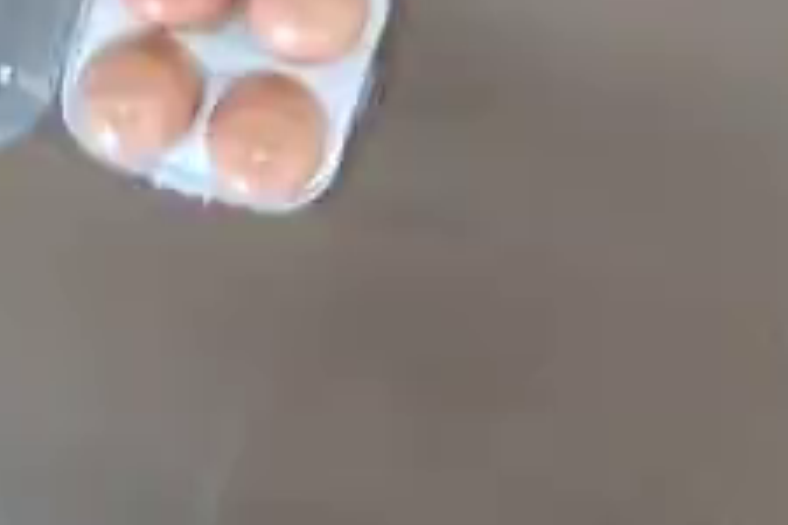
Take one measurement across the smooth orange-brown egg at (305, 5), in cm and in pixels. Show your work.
Actual span: about 4.2 cm
Edge pixels: (246, 5), (369, 5)
Apparent span = 369 - 246 = 123 px
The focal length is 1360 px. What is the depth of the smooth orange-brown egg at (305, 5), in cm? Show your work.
Depth = focal length * actual span / apparent span = 1360 * 4.2 / 123 = 46.4 cm
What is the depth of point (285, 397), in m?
0.538
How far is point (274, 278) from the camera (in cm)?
52.6
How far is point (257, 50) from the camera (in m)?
0.476
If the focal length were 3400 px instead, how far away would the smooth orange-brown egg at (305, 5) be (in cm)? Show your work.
Depth = focal length * actual span / apparent span = 3400 * 4.2 / 123 = 116.1 cm
